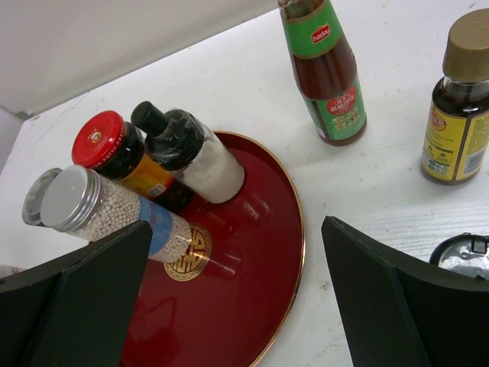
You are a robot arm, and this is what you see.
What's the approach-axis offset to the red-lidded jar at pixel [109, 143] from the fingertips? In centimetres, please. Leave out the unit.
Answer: 13.1
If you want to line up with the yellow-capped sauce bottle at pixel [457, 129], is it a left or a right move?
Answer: right
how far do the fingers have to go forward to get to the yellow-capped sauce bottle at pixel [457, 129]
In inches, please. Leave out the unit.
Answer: 2.8
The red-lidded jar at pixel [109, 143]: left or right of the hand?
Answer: left
